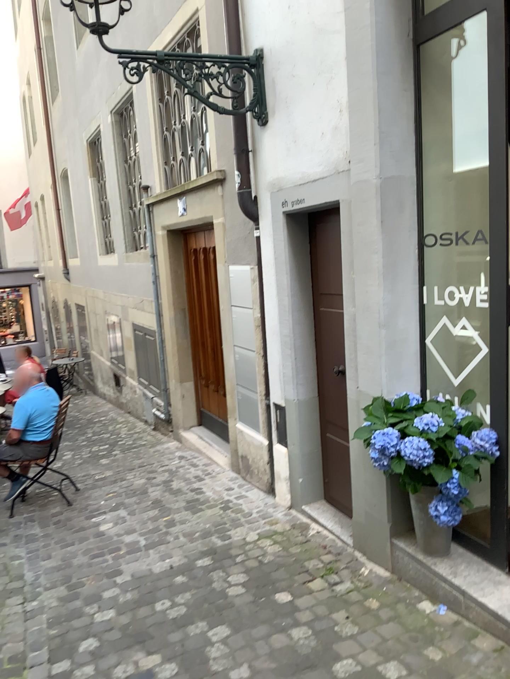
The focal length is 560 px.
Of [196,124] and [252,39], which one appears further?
[196,124]

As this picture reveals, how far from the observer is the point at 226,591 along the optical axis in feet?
9.56

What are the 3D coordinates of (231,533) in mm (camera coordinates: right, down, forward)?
(-160, 1256, 3619)

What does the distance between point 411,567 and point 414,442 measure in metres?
0.71

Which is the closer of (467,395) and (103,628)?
(467,395)

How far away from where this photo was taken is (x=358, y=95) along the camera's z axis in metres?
2.64

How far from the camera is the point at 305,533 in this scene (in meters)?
3.48

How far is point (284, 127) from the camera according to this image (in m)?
3.32

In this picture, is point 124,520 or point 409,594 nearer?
point 409,594

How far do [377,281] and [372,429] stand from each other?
2.28 feet

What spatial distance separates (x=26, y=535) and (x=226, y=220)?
2.74 m

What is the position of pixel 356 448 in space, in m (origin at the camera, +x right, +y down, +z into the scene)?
(0.52, 0.58, 2.96)

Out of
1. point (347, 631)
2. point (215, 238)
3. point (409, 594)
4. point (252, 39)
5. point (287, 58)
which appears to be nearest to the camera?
point (347, 631)

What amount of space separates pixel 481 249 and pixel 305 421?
4.93 feet

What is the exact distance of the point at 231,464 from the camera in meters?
4.81

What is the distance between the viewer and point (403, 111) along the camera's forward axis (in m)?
2.61

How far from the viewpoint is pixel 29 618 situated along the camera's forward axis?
2912 millimetres

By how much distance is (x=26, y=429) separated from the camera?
4.54m

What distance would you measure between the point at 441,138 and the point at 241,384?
2324mm

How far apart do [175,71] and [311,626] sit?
305 cm

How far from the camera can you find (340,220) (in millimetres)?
2916

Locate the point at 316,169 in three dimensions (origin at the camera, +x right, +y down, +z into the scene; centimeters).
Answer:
(32, -90, 304)

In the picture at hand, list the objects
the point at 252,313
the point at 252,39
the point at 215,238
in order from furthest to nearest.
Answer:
the point at 215,238 → the point at 252,313 → the point at 252,39
